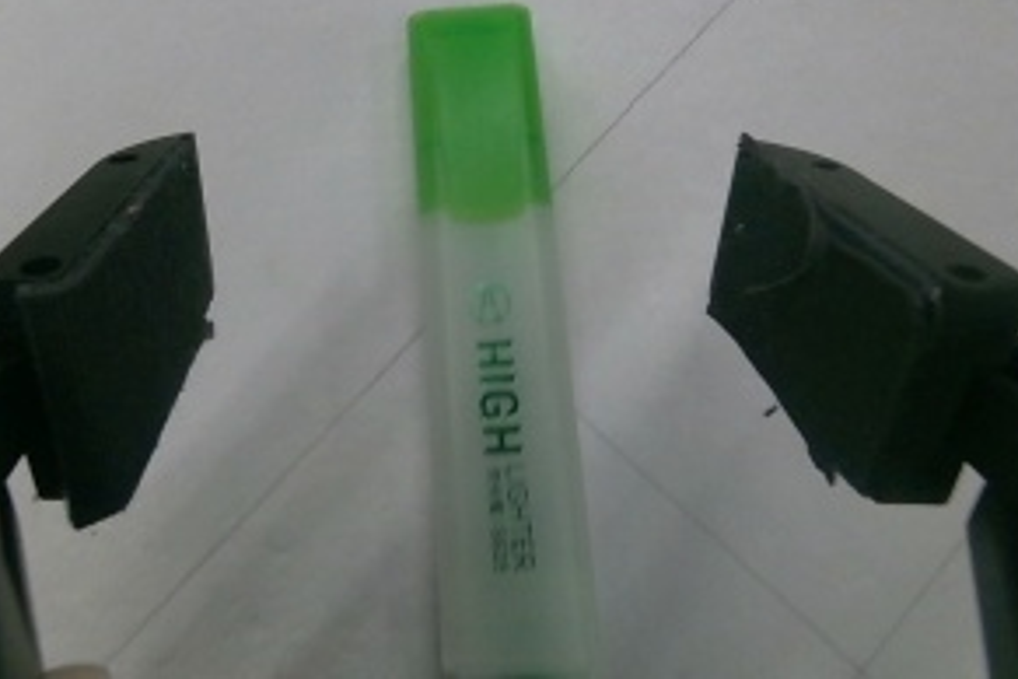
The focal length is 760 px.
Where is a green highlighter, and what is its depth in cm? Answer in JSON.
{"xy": [498, 365], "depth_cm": 12.5}
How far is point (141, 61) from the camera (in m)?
0.156
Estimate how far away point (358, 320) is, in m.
0.142
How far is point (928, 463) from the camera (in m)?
0.077
